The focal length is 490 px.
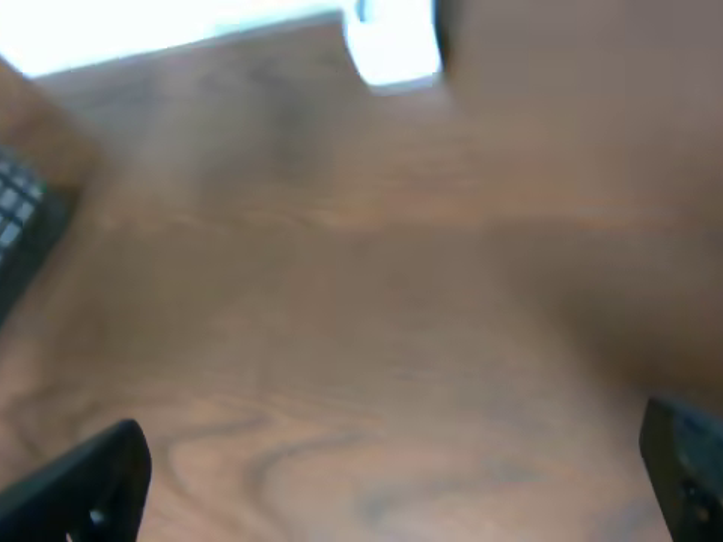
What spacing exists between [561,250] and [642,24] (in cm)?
24.8

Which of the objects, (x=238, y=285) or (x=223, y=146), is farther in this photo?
(x=223, y=146)

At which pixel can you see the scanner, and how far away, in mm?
[395,42], 475 mm

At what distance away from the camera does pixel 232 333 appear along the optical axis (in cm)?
43.6

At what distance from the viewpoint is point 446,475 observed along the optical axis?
1.013 ft

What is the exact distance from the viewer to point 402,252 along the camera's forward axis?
0.408 m

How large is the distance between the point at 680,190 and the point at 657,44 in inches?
6.30

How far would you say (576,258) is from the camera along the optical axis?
1.137 feet

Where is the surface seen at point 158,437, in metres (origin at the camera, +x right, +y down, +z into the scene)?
(-0.168, 0.138, 0.411)

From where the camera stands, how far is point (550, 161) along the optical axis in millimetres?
396

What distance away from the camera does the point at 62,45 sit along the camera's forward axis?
0.852 meters

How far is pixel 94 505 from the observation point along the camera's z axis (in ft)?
0.268

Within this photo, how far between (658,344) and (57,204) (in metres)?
0.660

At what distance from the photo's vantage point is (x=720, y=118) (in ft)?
1.166

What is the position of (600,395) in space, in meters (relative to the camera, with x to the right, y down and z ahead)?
(0.148, 0.077, 0.296)

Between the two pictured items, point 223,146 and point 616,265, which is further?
point 223,146

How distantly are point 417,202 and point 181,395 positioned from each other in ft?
0.863

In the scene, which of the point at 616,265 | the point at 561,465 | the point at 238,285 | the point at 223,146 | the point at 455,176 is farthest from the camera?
the point at 223,146
